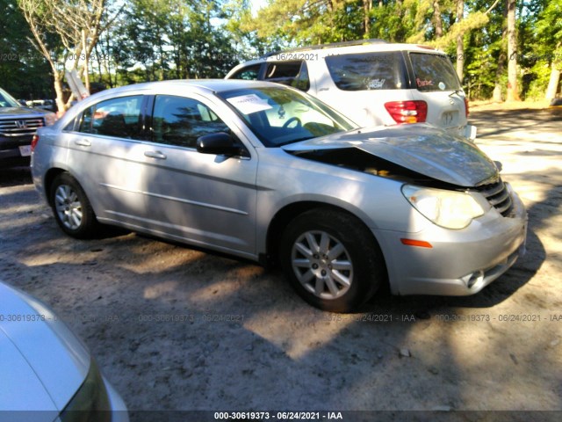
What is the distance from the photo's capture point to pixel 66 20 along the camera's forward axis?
63.9 feet

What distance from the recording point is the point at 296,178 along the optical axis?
298 cm

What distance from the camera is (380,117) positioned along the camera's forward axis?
18.8 feet

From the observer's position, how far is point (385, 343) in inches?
107

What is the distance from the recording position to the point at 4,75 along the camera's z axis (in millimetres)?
31844

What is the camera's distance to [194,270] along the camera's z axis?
12.6ft

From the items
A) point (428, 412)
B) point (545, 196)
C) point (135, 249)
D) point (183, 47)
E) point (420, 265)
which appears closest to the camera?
point (428, 412)

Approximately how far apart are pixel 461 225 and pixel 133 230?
2.86 metres

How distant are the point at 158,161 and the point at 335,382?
7.39 ft

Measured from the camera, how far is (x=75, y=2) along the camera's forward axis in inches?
752

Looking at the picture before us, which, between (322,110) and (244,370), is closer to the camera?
(244,370)

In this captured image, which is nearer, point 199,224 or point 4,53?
point 199,224

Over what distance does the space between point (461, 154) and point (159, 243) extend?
2.95 metres

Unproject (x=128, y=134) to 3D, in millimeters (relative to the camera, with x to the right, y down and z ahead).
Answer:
(-1368, -690, 3984)

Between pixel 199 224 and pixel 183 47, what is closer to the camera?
pixel 199 224

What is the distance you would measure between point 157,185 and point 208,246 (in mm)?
681

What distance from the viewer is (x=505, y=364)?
2477 millimetres

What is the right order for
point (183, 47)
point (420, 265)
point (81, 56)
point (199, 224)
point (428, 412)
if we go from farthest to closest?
point (183, 47) → point (81, 56) → point (199, 224) → point (420, 265) → point (428, 412)

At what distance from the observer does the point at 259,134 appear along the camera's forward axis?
3.32 meters

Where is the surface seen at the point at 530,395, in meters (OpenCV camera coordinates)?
(1.26, 0.93, 2.23)

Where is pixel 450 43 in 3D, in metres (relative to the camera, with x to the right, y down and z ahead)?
(7.41, -7.33, 19.45)

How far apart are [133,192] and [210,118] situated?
101 cm

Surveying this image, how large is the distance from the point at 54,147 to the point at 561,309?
463 centimetres
